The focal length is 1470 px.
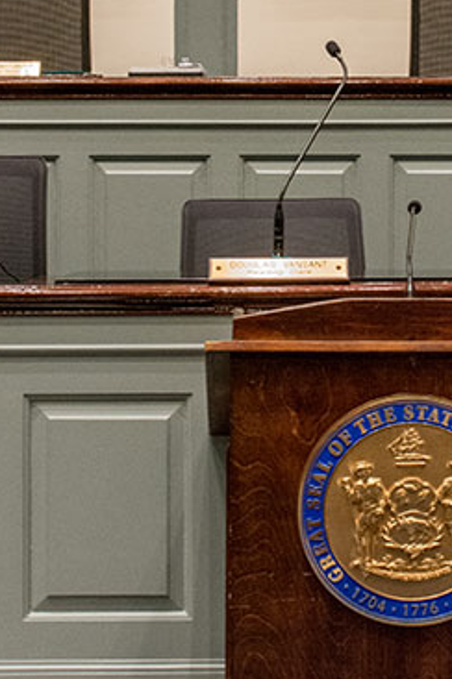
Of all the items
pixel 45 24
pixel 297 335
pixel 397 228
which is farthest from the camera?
pixel 45 24

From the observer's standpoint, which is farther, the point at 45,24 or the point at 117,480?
the point at 45,24

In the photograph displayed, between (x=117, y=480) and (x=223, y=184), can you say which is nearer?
(x=117, y=480)

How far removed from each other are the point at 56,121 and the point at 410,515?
2438 mm

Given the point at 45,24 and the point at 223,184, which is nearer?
the point at 223,184

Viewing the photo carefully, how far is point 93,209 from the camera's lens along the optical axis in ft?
12.7

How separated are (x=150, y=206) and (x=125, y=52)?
1978 millimetres

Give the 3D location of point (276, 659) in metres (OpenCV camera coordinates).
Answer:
(0.06, 0.35, 1.67)

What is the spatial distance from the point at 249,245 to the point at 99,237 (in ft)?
2.70

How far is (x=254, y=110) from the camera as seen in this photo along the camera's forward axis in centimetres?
387

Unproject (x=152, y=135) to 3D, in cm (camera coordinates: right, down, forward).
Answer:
(-19, -54, 386)

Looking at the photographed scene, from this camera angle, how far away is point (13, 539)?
232 centimetres

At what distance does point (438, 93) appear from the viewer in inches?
152

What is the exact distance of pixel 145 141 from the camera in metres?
3.86

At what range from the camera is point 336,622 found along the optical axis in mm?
1664

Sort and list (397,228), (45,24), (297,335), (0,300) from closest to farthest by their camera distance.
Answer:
1. (297,335)
2. (0,300)
3. (397,228)
4. (45,24)

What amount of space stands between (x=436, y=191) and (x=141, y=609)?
187cm

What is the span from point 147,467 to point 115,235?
163 cm

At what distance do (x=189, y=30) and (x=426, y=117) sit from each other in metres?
2.01

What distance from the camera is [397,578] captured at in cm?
164

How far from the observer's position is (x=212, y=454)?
7.57 ft

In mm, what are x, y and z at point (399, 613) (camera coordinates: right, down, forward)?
(190, 297, 1647)

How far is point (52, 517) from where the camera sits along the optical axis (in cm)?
233
